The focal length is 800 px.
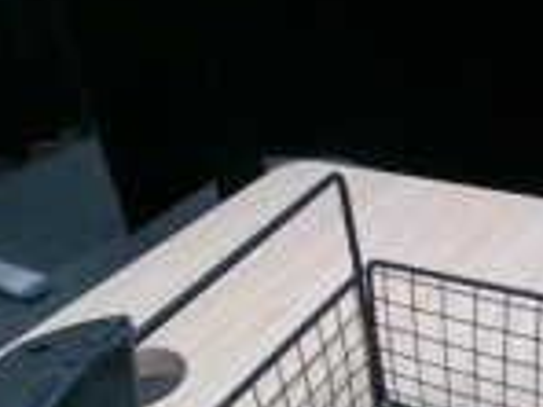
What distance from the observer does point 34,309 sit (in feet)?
5.908

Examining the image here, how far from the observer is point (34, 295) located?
1.822m

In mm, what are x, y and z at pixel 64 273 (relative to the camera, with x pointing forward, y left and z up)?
(1923, 451, -162)

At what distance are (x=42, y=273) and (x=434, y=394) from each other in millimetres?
1690

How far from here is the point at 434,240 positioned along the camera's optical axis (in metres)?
0.478

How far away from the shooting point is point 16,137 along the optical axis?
2567 mm

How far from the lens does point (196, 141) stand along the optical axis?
1676 mm

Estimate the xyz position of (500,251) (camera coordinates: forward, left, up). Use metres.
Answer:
(0.454, -0.134, -0.027)

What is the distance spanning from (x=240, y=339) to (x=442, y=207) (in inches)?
6.77

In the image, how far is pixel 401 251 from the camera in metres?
0.473

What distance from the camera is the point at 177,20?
157.7cm

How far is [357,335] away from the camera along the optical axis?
1.340 feet

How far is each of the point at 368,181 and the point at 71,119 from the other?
224.3 centimetres

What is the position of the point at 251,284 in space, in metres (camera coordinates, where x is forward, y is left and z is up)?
(0.468, 0.010, -0.046)

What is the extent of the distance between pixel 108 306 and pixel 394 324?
0.166 meters

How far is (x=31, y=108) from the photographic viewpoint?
258.4cm
